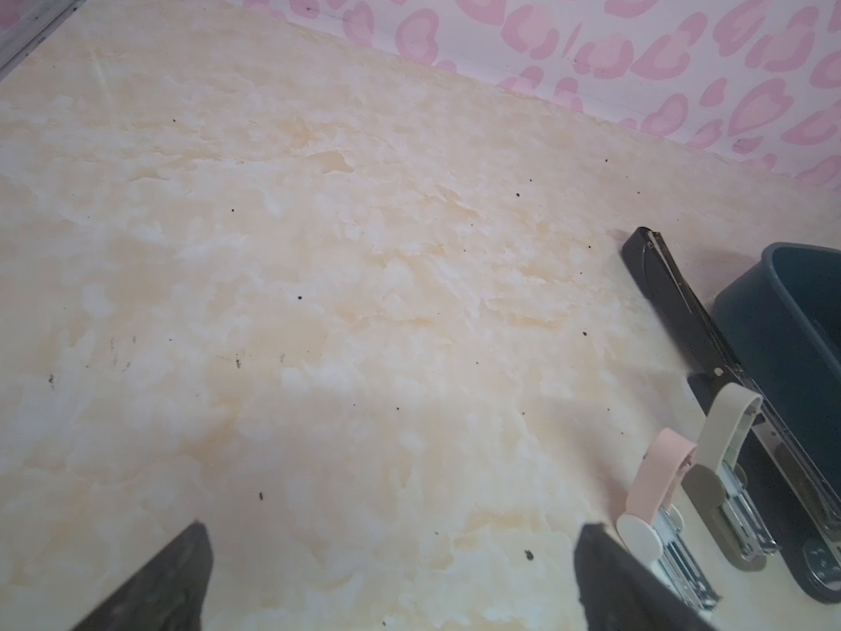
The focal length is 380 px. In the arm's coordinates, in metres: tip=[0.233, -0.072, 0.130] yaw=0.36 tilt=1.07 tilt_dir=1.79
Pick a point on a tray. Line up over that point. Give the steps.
Tray: at (805, 352)
Where the gripper would land: (323, 575)
Error right in the image ≈ 0.342 m
Error up in the image ≈ 0.133 m
Image right, in the arm's axes = (cos(yaw), sin(yaw)) = (cos(0.36), sin(0.36)) = (0.936, 0.352)
Image up, in the arm's axes = (-sin(yaw), cos(yaw)) = (-0.352, 0.936)
Move = error right × image right + error up × image up = 0.342 × (0.936, 0.352) + 0.133 × (-0.352, 0.936) = (0.273, 0.245) m
Target = tip + move = (0.233, -0.072) + (0.273, 0.245) = (0.506, 0.173) m
Length of the move = √(0.273² + 0.245²) = 0.367 m
Lined up before moving (within 0.02 m)? 0.367 ≥ 0.02, so no
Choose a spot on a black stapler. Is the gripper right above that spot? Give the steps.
Black stapler: at (687, 316)
Where the gripper would land: (323, 575)
Error right in the image ≈ 0.290 m
Error up in the image ≈ 0.176 m
Image right, in the arm's axes = (cos(yaw), sin(yaw)) = (cos(0.36), sin(0.36)) = (0.936, 0.352)
Image up, in the arm's axes = (-sin(yaw), cos(yaw)) = (-0.352, 0.936)
Move = error right × image right + error up × image up = 0.290 × (0.936, 0.352) + 0.176 × (-0.352, 0.936) = (0.209, 0.267) m
Target = tip + move = (0.233, -0.072) + (0.209, 0.267) = (0.442, 0.195) m
Length of the move = √(0.209² + 0.267²) = 0.339 m
Lined up (within 0.02 m)? 0.339 ≥ 0.02, so no
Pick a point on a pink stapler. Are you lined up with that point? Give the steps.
Pink stapler: at (657, 483)
Where the gripper would land: (323, 575)
Error right in the image ≈ 0.176 m
Error up in the image ≈ 0.039 m
Image right, in the arm's axes = (cos(yaw), sin(yaw)) = (cos(0.36), sin(0.36)) = (0.936, 0.352)
Image up, in the arm's axes = (-sin(yaw), cos(yaw)) = (-0.352, 0.936)
Move = error right × image right + error up × image up = 0.176 × (0.936, 0.352) + 0.039 × (-0.352, 0.936) = (0.151, 0.098) m
Target = tip + move = (0.233, -0.072) + (0.151, 0.098) = (0.384, 0.026) m
Length of the move = √(0.151² + 0.098²) = 0.180 m
Lined up (within 0.02 m)? 0.180 ≥ 0.02, so no
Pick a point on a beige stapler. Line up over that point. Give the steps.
Beige stapler: at (728, 423)
Where the gripper would land: (323, 575)
Error right in the image ≈ 0.241 m
Error up in the image ≈ 0.075 m
Image right, in the arm's axes = (cos(yaw), sin(yaw)) = (cos(0.36), sin(0.36)) = (0.936, 0.352)
Image up, in the arm's axes = (-sin(yaw), cos(yaw)) = (-0.352, 0.936)
Move = error right × image right + error up × image up = 0.241 × (0.936, 0.352) + 0.075 × (-0.352, 0.936) = (0.199, 0.155) m
Target = tip + move = (0.233, -0.072) + (0.199, 0.155) = (0.432, 0.083) m
Length of the move = √(0.199² + 0.155²) = 0.252 m
Lined up before moving (within 0.02 m)? 0.252 ≥ 0.02, so no
